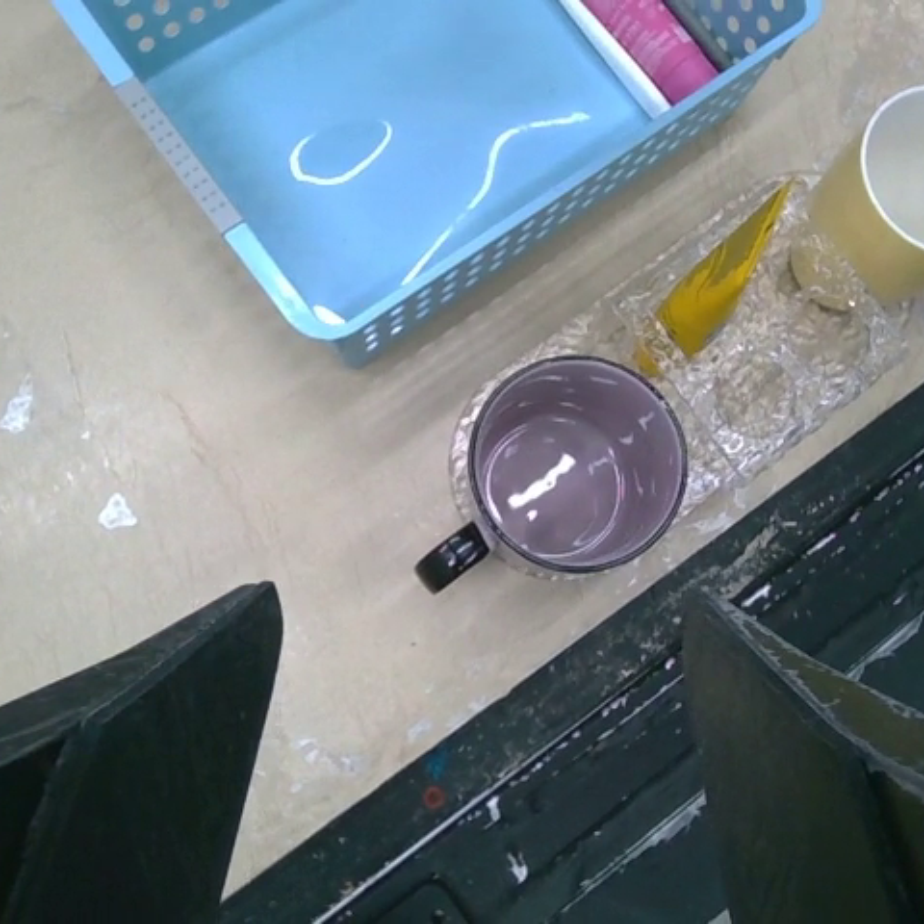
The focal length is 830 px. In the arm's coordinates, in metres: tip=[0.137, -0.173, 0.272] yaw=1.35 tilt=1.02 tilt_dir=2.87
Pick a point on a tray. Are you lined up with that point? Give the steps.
Tray: at (387, 135)
Where the gripper would land if lowered vertically: (455, 614)
Offset right in the image: about -0.041 m
Offset up in the image: about 0.251 m
Image right, in the arm's axes = (cos(yaw), sin(yaw)) = (cos(1.35), sin(1.35)) = (0.219, 0.976)
Image up, in the arm's axes = (-sin(yaw), cos(yaw)) = (-0.976, 0.219)
Move = offset right * image right + offset up * image up = -0.041 * (0.219, 0.976) + 0.251 * (-0.976, 0.219) = (-0.254, 0.015) m
Target = tip + move = (0.137, -0.173) + (-0.254, 0.015) = (-0.117, -0.158) m
Distance to move = sqrt((-0.254)^2 + 0.015^2) = 0.254 m
Lined up (within 0.02 m)? 0.254 >= 0.02, so no
